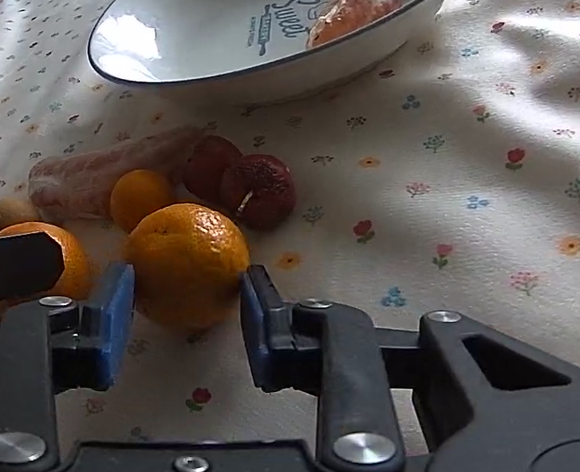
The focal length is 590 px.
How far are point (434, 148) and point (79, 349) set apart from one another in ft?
0.488

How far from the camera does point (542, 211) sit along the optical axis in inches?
6.68

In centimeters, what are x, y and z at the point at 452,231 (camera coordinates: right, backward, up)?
(4.9, -17.7, 0.0)

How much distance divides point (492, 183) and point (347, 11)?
10.1 cm

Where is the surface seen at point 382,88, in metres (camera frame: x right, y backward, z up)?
(0.038, -0.235, 0.058)

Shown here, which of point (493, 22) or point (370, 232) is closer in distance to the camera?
point (370, 232)

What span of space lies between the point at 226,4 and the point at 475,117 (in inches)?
7.42

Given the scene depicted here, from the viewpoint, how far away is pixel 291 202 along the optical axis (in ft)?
0.656

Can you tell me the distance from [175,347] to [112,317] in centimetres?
8.1

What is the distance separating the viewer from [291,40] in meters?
0.279

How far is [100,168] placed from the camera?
22.8 cm

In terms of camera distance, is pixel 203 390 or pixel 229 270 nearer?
pixel 229 270

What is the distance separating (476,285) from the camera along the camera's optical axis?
6.38 inches

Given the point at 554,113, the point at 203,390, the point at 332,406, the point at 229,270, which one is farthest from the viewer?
the point at 554,113

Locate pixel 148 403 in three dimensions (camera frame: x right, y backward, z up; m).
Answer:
(-0.040, -0.170, -0.051)

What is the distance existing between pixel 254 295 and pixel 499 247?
0.083 meters

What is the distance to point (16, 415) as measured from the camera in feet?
0.206

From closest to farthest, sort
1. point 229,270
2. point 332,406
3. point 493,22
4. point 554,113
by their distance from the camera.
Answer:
point 332,406 < point 229,270 < point 554,113 < point 493,22

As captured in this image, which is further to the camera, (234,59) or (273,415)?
(234,59)

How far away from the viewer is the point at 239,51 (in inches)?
11.34

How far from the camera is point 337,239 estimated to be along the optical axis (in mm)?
191

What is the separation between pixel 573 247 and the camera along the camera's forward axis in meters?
0.158
